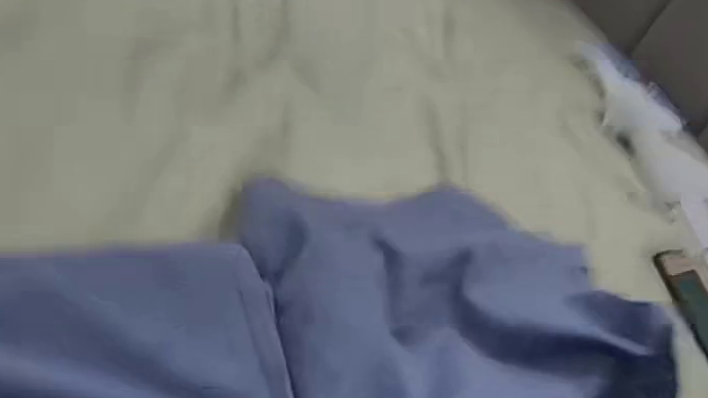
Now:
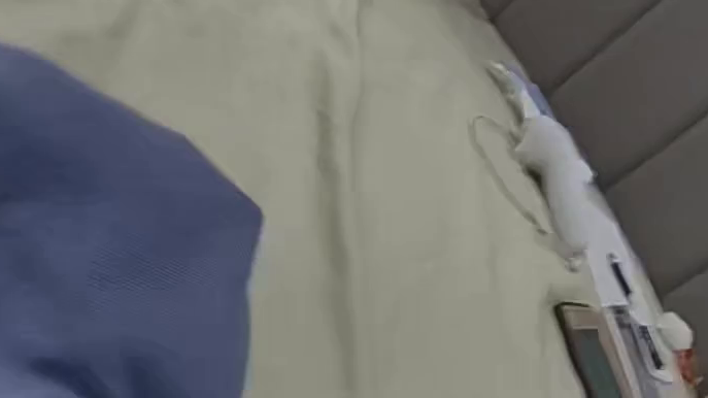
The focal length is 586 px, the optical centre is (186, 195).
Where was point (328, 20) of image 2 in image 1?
[424, 59]
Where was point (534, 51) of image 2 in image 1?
[609, 15]
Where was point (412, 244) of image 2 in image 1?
[522, 234]
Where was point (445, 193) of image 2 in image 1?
[544, 184]
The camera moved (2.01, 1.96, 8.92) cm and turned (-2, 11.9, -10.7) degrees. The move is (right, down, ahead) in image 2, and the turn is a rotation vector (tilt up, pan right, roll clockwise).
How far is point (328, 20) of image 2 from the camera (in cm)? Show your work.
In image 1: (424, 59)
Lens distortion: too large to triangulate
Estimated depth ~ 35.2 cm
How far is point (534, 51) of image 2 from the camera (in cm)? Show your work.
In image 1: (609, 15)
Lens distortion: too large to triangulate
Estimated depth ~ 75.4 cm
